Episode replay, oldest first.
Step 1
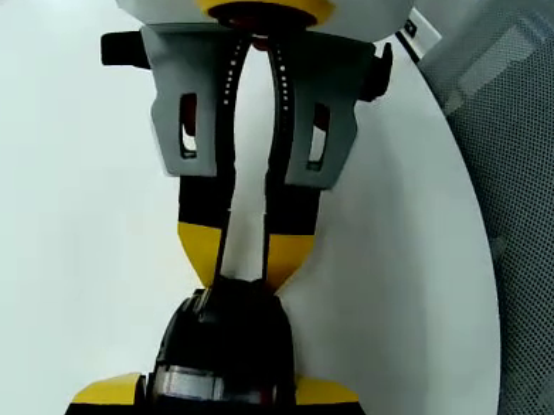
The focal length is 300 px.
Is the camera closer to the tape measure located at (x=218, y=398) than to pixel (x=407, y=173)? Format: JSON {"value": true}
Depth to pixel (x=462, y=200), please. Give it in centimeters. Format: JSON {"value_cm": 21.5}
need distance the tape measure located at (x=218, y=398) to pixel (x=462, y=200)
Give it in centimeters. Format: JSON {"value_cm": 23.2}
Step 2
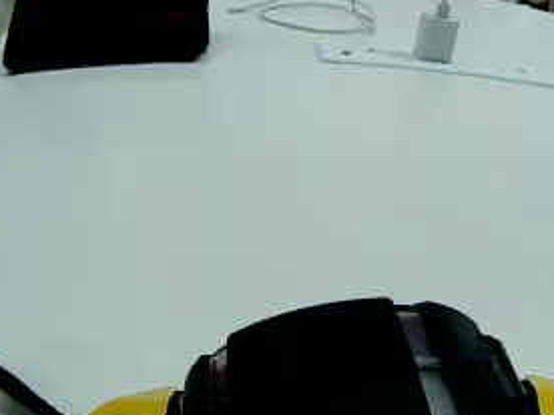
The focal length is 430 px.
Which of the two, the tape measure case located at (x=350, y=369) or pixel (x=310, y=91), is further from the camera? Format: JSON {"value": "pixel (x=310, y=91)"}
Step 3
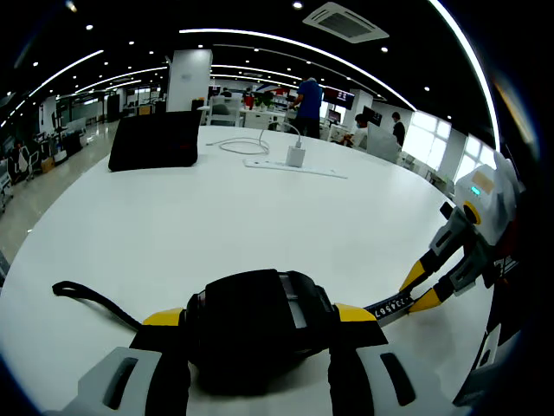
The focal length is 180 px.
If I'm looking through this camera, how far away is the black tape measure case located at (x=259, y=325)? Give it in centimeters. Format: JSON {"value_cm": 6.3}
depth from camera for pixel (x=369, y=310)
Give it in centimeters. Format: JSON {"value_cm": 15.0}
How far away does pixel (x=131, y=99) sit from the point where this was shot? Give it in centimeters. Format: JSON {"value_cm": 361.6}
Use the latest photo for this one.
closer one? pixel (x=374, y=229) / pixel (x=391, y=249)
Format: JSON {"value": "pixel (x=391, y=249)"}
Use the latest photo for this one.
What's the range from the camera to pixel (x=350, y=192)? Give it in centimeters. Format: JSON {"value_cm": 41.2}
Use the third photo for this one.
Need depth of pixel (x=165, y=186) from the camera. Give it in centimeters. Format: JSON {"value_cm": 29.2}
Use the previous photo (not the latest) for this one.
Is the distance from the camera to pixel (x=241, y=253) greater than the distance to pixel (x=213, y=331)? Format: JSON {"value": true}
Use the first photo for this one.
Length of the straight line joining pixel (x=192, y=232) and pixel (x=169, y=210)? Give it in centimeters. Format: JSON {"value_cm": 5.9}
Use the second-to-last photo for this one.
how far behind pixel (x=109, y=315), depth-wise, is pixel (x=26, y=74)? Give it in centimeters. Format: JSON {"value_cm": 19.7}
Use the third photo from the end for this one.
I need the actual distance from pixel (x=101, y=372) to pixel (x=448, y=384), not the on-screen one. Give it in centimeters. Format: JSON {"value_cm": 21.7}
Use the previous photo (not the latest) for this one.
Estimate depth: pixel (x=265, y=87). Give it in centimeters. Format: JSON {"value_cm": 35.8}
